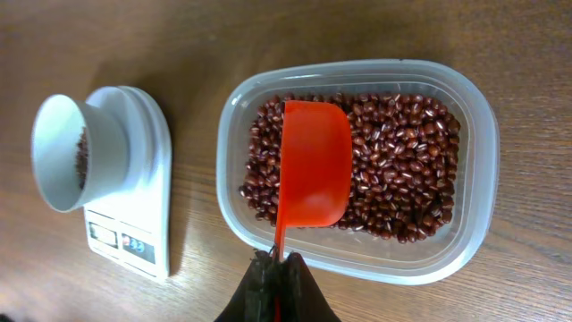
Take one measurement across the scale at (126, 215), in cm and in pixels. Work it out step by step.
Actual span ≈ 22.1 cm
Edge pixels: (126, 267), (129, 87)
Span in the image = √((129 - 126)² + (267 - 87)²) = 180 px
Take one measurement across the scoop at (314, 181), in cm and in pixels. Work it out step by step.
Actual span ≈ 2.6 cm
Edge pixels: (280, 179), (349, 184)
Span in the image = √((349 - 280)² + (184 - 179)²) = 69 px
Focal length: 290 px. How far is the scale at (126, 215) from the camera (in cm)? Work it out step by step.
Depth = focal length × actual span / span in the image = 290 × 22.1 / 180 = 35.6 cm
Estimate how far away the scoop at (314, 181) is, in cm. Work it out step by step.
Depth = focal length × actual span / span in the image = 290 × 2.6 / 69 = 10.9 cm
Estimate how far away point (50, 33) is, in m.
0.47
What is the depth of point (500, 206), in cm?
18.7
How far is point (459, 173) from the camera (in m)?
0.16
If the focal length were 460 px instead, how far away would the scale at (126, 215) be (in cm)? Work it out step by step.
Depth = focal length × actual span / span in the image = 460 × 22.1 / 180 = 56.5 cm
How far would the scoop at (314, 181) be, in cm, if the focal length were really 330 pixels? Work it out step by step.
Depth = focal length × actual span / span in the image = 330 × 2.6 / 69 = 12.4 cm
